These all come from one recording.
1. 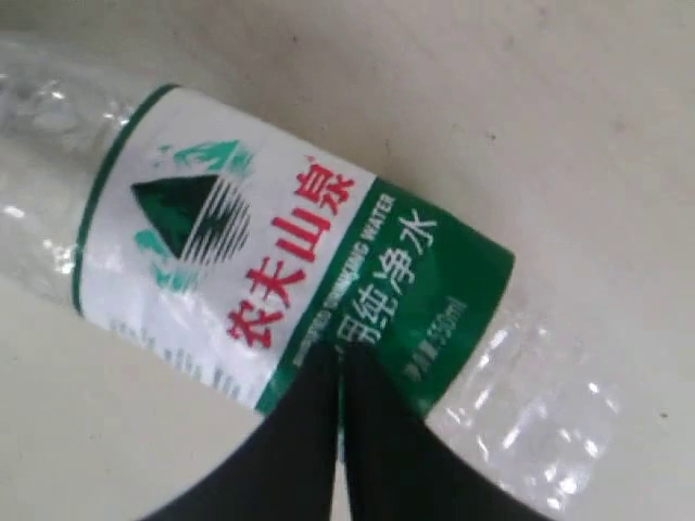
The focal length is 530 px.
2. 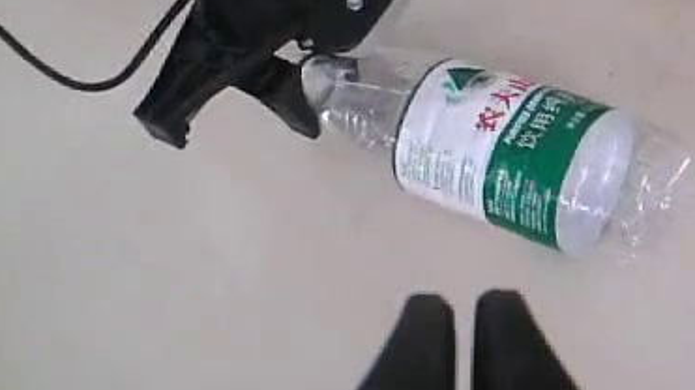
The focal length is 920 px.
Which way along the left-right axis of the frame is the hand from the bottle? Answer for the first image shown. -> right
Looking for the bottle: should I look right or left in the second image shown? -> right
